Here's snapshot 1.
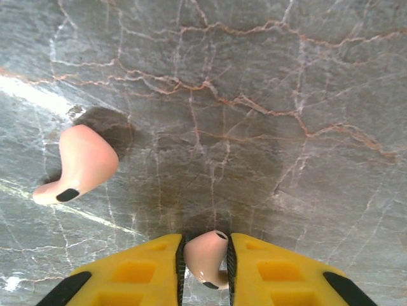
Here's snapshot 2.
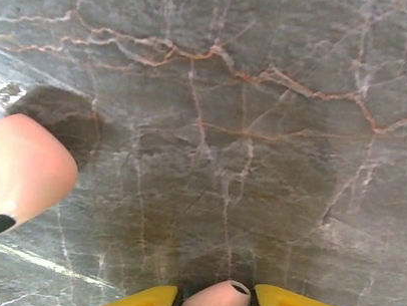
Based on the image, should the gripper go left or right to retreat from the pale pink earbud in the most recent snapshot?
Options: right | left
right
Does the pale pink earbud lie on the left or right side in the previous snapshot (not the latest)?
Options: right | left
left
